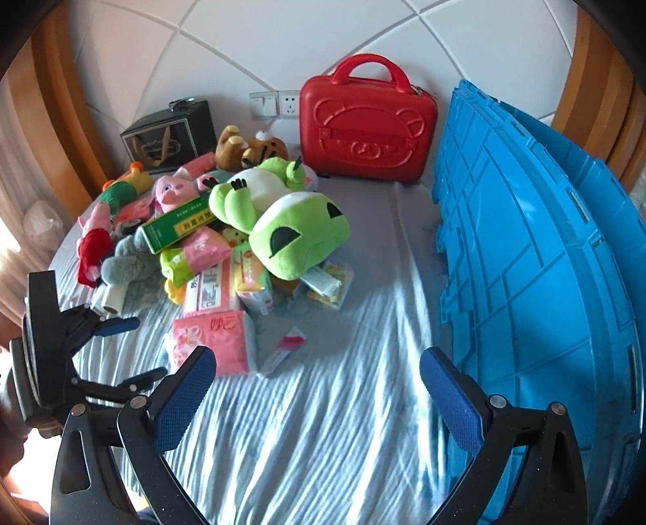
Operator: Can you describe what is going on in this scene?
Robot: A pile of soft toys and small packages sits on a bed-like surface, with a red case and a dark box behind it against a pale wall. A large blue crate stands on the right. Black gripper parts with blue pads reach in from the bottom and the left.
Operator: Pixel x=358, y=83: more than 80 cm from the lens or not? Yes or no?
Robot: no
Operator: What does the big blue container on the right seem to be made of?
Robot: It seems to be made of hard plastic.
Operator: i need the depth for pixel x=329, y=471
(Unit: centimeters) Roughly is fine.
Robot: 26 cm
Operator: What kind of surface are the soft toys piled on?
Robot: They are piled on a shiny, light blue-grey sheet that looks like bedding.
Operator: Tell me the distance from the viewpoint to the pink tissue pack at x=214, y=339. (Unit: centimeters) Roughly is fine.
Robot: 30 cm
